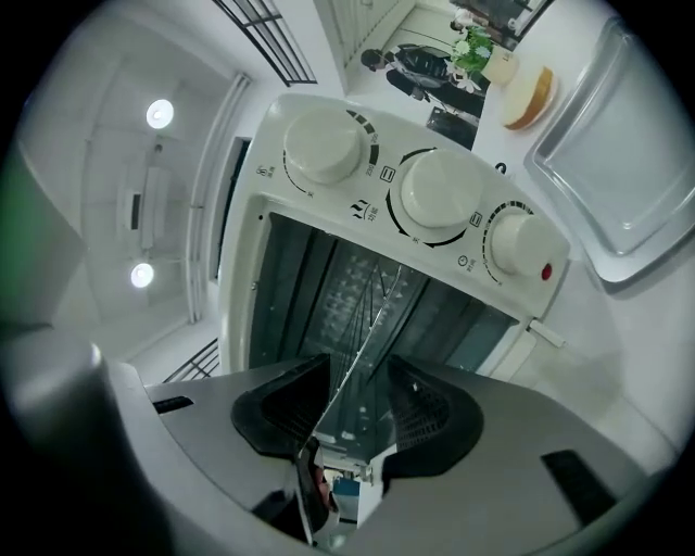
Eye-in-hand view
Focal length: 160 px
farther object (the point at [327, 154] | the rack at [369, 294]): rack at [369, 294]
farther object (the point at [217, 194] | the point at [434, 267]): point at [217, 194]
farther object (the point at [325, 137] | the point at [211, 206]): point at [211, 206]
farther object (the point at [380, 176] | the point at [350, 269]): point at [350, 269]
the point at [380, 176] / the rack at [369, 294] distance (inches): 11.5
